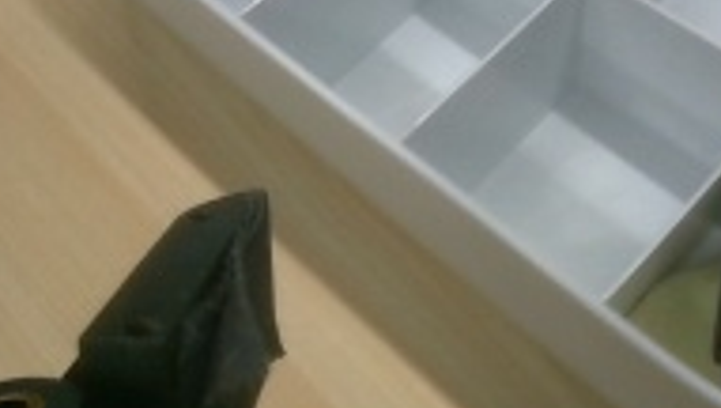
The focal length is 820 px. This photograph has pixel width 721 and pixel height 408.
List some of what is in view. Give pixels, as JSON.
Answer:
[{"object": "white tray", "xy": [379, 175]}]

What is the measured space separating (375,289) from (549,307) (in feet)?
0.25

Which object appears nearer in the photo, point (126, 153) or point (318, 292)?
point (318, 292)

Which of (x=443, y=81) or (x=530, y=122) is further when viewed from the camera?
(x=443, y=81)

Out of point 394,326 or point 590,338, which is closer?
point 590,338

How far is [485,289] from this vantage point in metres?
0.22

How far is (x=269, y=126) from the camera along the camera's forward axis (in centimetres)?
27.9

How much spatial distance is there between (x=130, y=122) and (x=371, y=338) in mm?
118

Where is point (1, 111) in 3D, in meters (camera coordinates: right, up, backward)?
(-0.127, 0.033, -0.302)

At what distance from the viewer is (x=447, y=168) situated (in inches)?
9.11

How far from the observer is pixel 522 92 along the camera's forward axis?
0.774 feet

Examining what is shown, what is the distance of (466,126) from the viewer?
0.22 metres

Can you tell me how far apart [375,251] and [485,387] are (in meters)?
0.05

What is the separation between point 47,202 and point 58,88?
46 mm

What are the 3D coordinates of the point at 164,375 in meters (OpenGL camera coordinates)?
(-0.015, -0.014, -0.067)

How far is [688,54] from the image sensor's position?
205 mm

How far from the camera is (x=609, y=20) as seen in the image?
0.22m

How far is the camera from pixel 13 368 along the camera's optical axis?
0.26m
